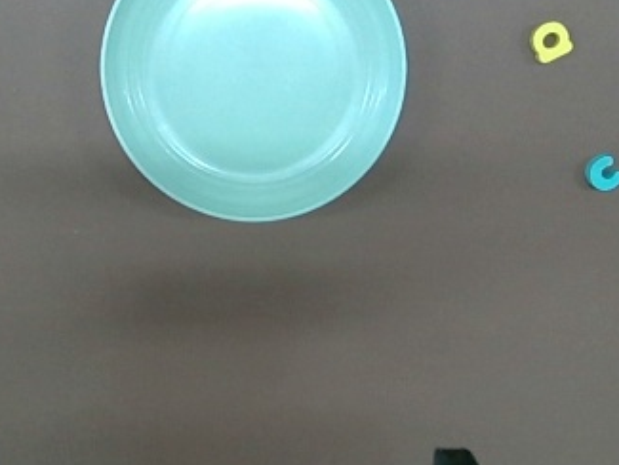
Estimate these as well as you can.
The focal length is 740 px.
Give me the depth of pixel (126, 52). 46.8 centimeters
Pixel (423, 237) is how far from the camera? 53.9 centimeters
Could you estimate how far pixel (612, 155) is from the camera? 53.4 centimeters
